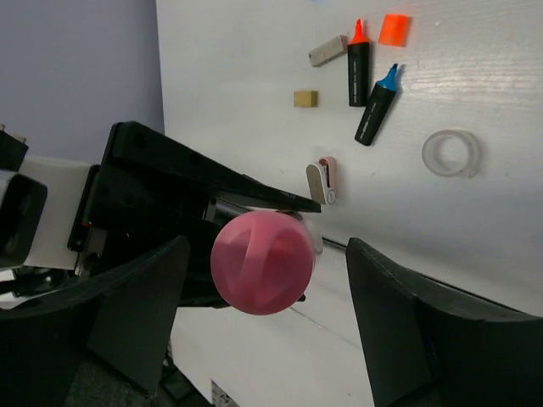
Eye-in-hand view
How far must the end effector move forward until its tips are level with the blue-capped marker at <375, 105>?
255 mm.
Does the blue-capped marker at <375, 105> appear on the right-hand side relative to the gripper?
Yes.
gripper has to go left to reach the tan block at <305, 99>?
No.
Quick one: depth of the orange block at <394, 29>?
361 mm.
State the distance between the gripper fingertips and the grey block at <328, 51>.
354 mm.
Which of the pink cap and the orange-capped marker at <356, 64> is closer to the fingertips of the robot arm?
The pink cap.
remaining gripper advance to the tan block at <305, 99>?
327 mm.
